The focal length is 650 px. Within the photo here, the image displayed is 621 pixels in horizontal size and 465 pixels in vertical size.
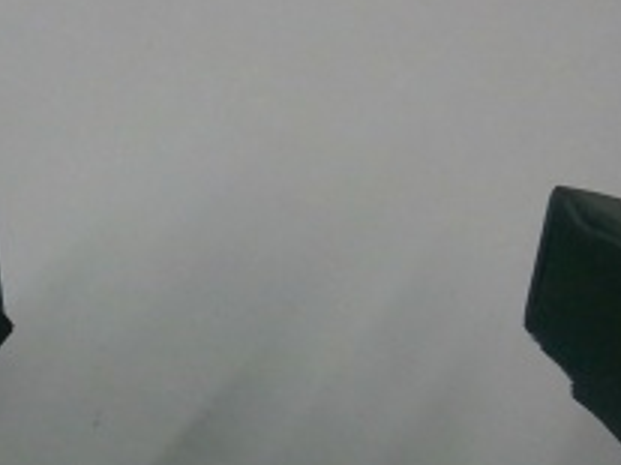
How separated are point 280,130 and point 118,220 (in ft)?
0.17

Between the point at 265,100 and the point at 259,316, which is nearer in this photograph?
the point at 259,316

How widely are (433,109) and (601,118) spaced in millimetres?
46

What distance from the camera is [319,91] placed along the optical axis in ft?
0.64

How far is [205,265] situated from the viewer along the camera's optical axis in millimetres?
157

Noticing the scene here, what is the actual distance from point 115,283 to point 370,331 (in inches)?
2.40

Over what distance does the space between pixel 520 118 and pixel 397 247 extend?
0.194 feet

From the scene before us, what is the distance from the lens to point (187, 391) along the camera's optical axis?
0.14 m

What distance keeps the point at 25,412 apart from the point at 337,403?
0.220ft

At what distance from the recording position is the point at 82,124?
182mm

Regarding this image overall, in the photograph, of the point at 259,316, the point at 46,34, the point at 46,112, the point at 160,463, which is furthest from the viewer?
the point at 46,34

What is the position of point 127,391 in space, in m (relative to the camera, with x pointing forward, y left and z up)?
(0.137, 0.040, -0.035)

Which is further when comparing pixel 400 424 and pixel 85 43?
pixel 85 43

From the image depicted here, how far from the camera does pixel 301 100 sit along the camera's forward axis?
193mm

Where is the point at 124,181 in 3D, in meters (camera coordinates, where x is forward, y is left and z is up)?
(0.171, 0.050, 0.014)

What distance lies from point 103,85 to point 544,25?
0.14 metres

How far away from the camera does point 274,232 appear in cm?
16.5

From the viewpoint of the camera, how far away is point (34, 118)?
182mm

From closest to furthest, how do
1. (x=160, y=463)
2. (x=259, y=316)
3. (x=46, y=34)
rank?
(x=160, y=463) → (x=259, y=316) → (x=46, y=34)

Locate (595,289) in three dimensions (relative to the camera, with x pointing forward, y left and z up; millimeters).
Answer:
(89, -36, -7)

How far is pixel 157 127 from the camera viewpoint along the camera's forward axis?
18.3 cm

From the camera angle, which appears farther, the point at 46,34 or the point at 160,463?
the point at 46,34

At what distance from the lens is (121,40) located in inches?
8.04
